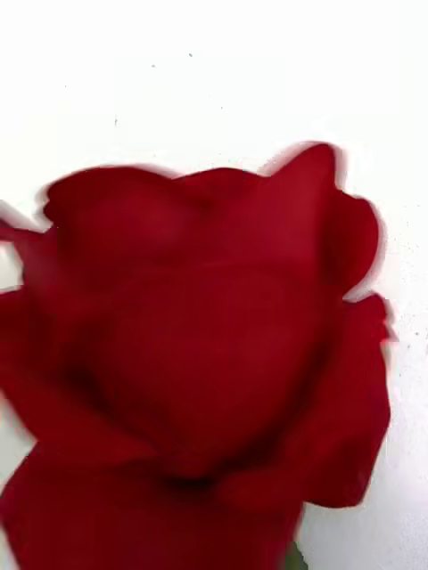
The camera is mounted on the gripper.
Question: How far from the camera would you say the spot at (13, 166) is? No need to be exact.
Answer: It's 13 centimetres away.

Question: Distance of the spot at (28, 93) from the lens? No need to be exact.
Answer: I'd estimate 13 centimetres.

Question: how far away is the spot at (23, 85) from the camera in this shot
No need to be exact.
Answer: Estimated at 13 centimetres.

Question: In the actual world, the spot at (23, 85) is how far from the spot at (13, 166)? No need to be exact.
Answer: 3 centimetres

